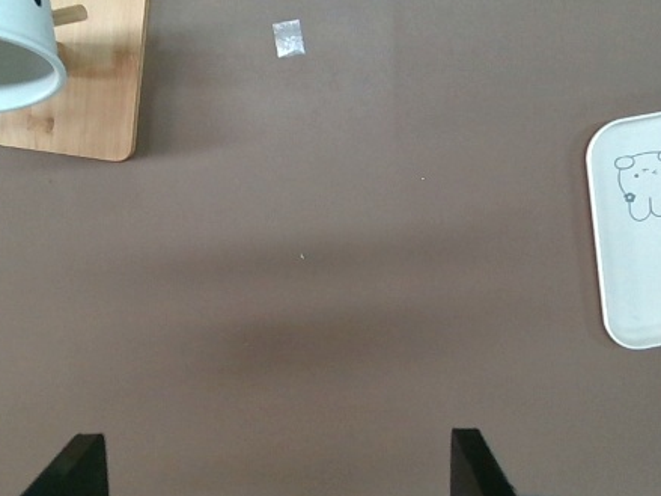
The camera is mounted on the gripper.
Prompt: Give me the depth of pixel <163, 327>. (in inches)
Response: Approximately 21.7 inches.

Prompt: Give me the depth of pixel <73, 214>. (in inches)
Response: Approximately 20.8 inches.

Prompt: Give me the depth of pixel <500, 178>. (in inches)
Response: Approximately 21.1 inches.

